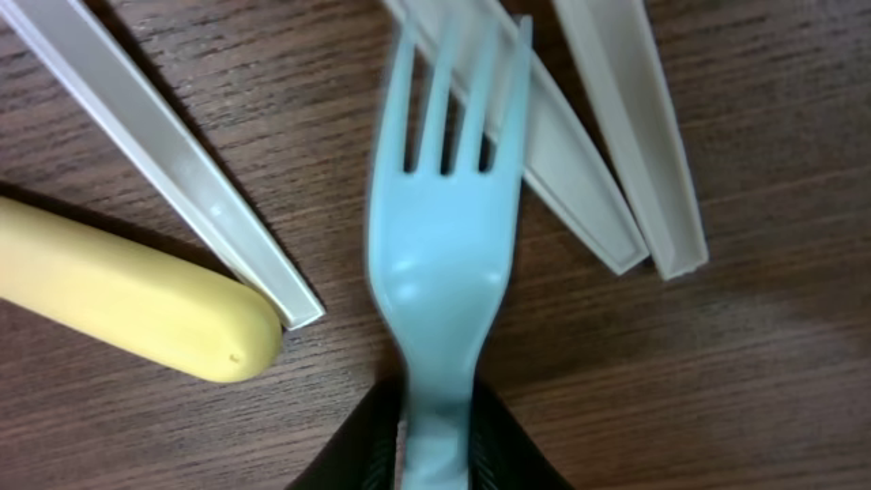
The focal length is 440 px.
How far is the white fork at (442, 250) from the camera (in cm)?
7.7
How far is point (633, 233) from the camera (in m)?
0.080
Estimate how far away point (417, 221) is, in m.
0.074
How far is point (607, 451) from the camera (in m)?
0.105
